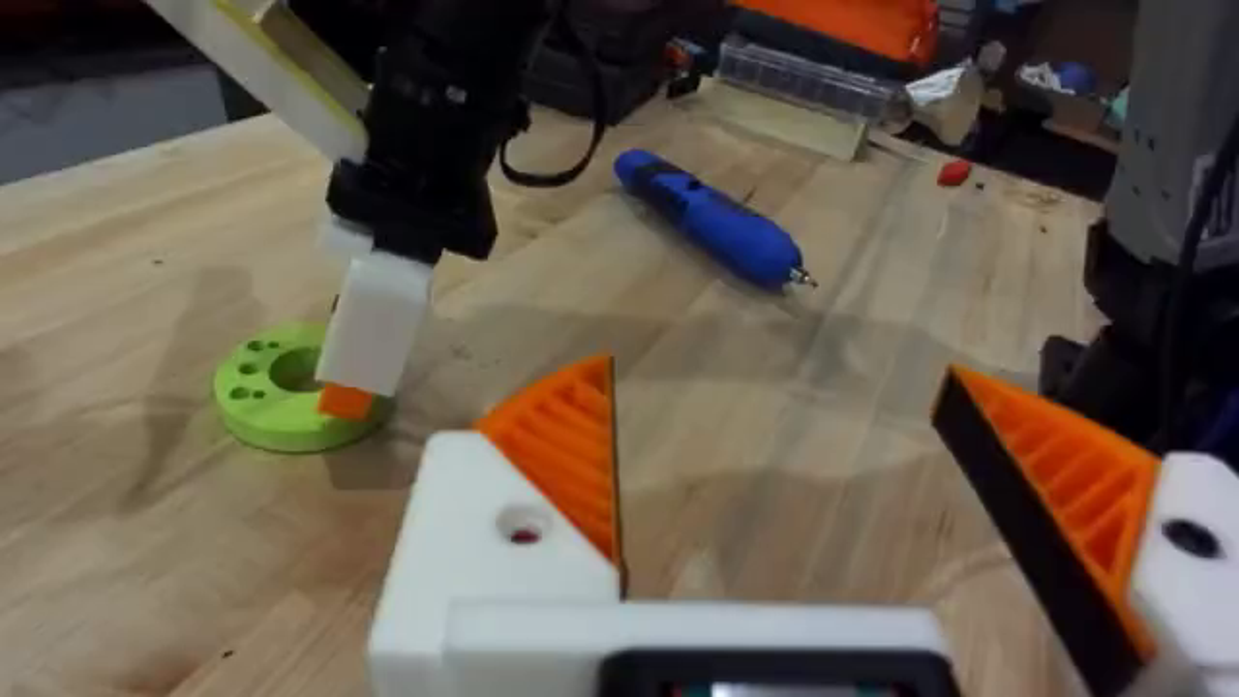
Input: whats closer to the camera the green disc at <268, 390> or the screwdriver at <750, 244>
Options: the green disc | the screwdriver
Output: the green disc
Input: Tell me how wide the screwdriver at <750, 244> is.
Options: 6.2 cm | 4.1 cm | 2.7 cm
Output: 4.1 cm
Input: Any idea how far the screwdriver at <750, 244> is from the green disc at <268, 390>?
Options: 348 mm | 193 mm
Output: 348 mm
